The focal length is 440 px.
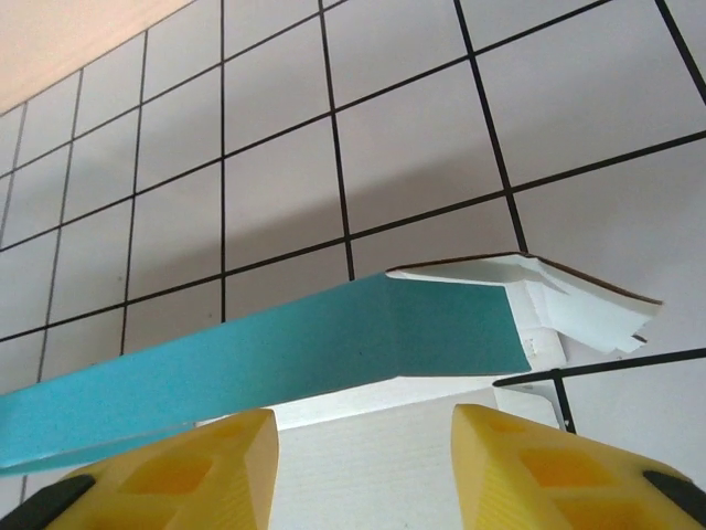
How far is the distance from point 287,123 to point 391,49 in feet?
0.30

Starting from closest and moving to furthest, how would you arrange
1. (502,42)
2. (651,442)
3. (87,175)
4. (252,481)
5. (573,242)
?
(252,481)
(651,442)
(573,242)
(502,42)
(87,175)

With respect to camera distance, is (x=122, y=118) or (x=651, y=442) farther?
(x=122, y=118)

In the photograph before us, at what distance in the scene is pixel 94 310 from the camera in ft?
1.20

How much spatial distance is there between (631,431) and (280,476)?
18.3cm

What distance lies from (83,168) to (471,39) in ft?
1.25

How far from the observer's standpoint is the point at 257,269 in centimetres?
30.2

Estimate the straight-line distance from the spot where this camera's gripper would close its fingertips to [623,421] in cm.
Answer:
15.7

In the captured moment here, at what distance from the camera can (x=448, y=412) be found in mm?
224

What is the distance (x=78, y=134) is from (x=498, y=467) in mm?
525

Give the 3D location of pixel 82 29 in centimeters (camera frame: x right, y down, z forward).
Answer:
(-28.0, -24.8, 44.6)

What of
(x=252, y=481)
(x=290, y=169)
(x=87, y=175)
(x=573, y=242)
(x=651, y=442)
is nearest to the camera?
(x=252, y=481)

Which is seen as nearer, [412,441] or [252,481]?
[252,481]

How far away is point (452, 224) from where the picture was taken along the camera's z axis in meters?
0.25

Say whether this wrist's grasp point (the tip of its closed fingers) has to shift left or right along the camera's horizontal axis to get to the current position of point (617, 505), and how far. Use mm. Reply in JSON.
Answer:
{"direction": "right", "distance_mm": 33}

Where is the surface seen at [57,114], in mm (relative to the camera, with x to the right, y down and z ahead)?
(-330, -174, 482)

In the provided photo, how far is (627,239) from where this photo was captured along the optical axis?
0.691 feet

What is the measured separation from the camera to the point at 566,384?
0.672ft

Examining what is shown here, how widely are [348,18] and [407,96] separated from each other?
3.85 inches

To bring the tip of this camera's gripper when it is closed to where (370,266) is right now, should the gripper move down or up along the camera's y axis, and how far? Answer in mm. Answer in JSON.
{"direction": "up", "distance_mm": 36}

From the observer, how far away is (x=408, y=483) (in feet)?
0.73

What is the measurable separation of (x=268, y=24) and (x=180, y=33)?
11.2 centimetres

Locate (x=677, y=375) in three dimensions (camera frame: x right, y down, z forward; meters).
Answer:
(0.141, 0.046, 0.188)

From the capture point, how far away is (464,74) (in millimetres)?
275

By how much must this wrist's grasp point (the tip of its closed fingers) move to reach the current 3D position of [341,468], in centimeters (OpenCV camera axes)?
(-0.8, 7.5, 14.6)

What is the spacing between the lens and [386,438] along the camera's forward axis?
233 mm

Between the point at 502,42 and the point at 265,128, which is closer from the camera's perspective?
the point at 502,42
